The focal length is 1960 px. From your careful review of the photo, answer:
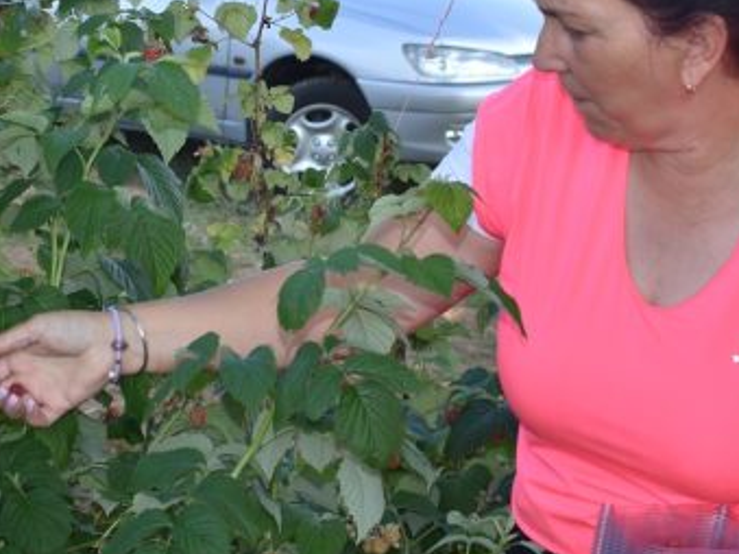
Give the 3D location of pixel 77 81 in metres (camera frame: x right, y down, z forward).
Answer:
(-0.35, -0.23, 2.32)

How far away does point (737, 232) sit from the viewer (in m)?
2.16

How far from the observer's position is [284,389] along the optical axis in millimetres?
1983

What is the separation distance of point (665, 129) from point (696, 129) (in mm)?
34

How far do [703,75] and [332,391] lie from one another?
55 cm

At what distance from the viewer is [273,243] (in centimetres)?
279

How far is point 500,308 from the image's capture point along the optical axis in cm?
229

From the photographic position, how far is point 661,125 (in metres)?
2.15

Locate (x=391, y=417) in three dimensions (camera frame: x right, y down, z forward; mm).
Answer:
(21, 139, 1946)

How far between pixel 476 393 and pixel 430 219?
1.60 feet

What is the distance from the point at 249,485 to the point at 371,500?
157mm

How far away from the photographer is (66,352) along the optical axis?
220cm

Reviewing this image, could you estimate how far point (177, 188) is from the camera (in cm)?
233

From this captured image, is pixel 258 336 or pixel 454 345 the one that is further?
pixel 454 345

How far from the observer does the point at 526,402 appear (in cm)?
219

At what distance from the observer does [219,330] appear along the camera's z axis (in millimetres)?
2250

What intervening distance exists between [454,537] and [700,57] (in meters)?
0.62

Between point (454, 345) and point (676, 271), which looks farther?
point (454, 345)

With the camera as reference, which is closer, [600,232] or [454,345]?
[600,232]

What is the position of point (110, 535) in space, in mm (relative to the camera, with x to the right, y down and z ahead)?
(-268, 267, 2019)

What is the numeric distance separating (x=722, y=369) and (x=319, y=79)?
670 cm
